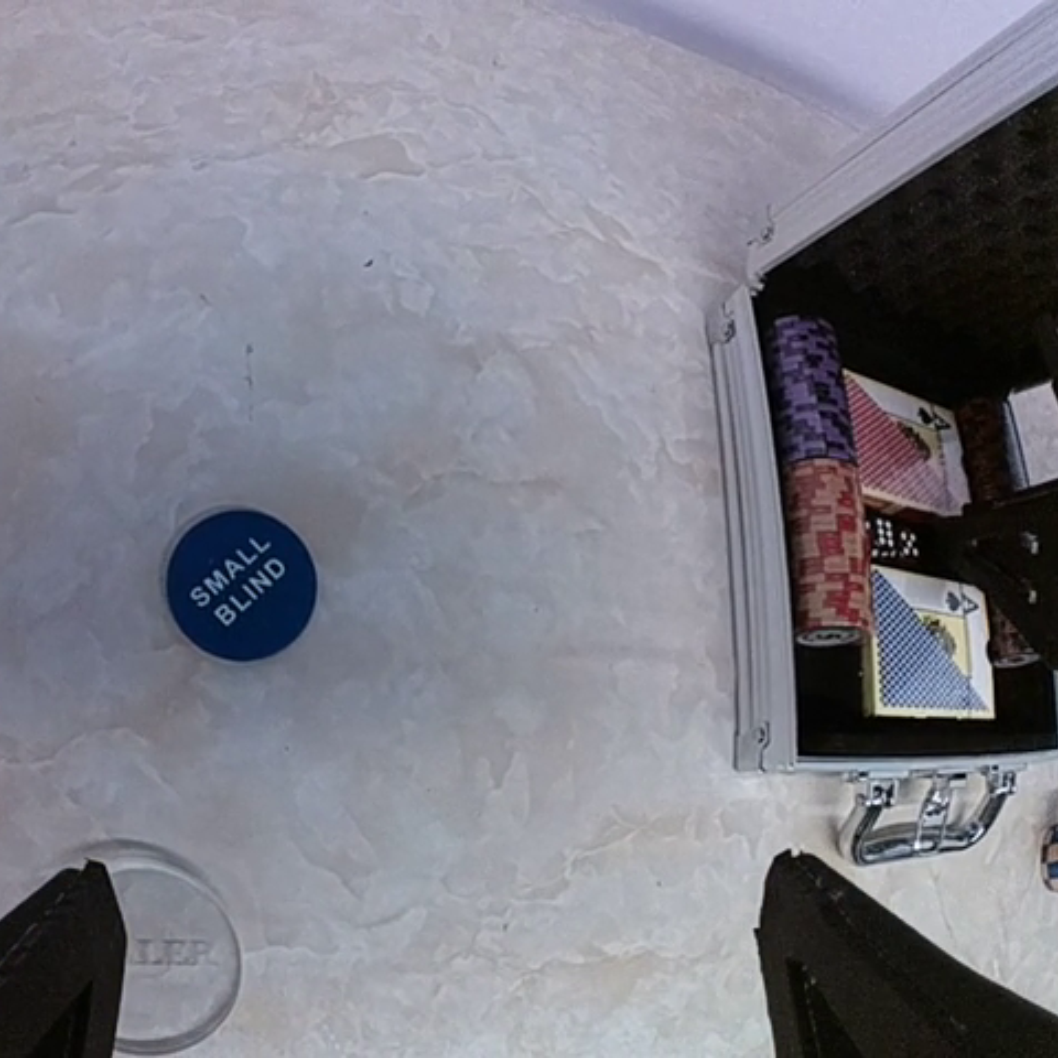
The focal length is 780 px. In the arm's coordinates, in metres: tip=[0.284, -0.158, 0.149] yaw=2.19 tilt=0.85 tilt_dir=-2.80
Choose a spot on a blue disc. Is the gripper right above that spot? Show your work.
Blue disc: at (241, 574)
Spot straight below the gripper: (296, 851)
Gap right in the picture ≈ -0.020 m
Gap up in the picture ≈ 0.086 m
Picture right, in the arm's axes = (cos(yaw), sin(yaw)) = (cos(2.19), sin(2.19)) = (-0.580, 0.814)
Picture up, in the arm's axes = (-sin(yaw), cos(yaw)) = (-0.814, -0.580)
Move = gap right × picture right + gap up × picture up = -0.020 × (-0.580, 0.814) + 0.086 × (-0.814, -0.580) = (-0.058, -0.066) m
Target = tip + move = (0.284, -0.158) + (-0.058, -0.066) = (0.226, -0.224) m
Length of the move = √((-0.058)² + (-0.066)²) = 0.088 m
Lined up (within 0.02 m)? 0.088 ≥ 0.02, so no
